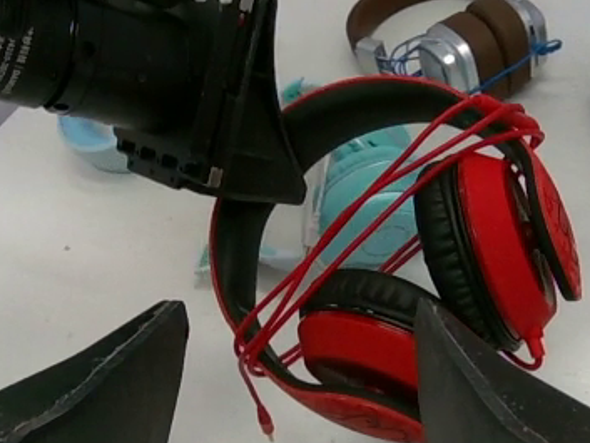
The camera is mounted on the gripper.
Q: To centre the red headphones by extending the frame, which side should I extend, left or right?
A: right
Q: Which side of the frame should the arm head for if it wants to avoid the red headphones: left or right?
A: left
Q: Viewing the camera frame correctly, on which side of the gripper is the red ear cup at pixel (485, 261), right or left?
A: right
